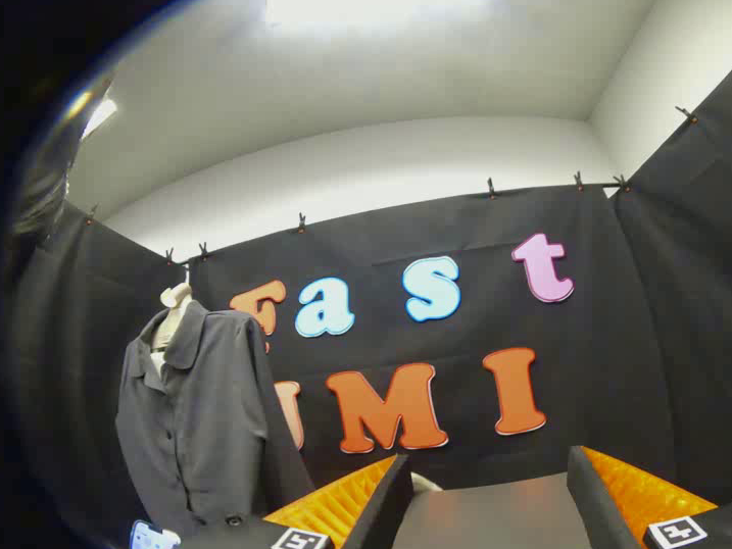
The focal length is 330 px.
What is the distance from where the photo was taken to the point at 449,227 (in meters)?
1.257

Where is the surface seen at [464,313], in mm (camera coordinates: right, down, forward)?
(327, 151, 1082)

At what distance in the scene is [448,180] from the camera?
1.896 metres

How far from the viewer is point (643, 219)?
92.3 cm

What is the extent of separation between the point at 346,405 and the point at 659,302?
46.45 inches

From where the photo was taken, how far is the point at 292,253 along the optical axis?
1.461 meters

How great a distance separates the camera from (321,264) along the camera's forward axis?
1373mm

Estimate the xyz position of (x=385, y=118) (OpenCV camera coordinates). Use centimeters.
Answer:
(3.5, -132.2, 226.8)

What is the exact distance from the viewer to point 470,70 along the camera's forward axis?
1763mm

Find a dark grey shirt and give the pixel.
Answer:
[196,420]

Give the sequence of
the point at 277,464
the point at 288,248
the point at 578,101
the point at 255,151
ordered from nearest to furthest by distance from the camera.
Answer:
the point at 277,464, the point at 288,248, the point at 578,101, the point at 255,151

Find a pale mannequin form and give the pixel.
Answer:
(174,299)

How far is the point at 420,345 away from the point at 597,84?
233.8 cm

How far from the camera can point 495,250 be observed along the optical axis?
1.149m

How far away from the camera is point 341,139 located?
2.314m

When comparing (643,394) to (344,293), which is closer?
(643,394)

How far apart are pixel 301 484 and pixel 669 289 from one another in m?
1.218

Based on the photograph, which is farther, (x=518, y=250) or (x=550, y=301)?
(x=518, y=250)

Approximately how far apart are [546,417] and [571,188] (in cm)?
106.5
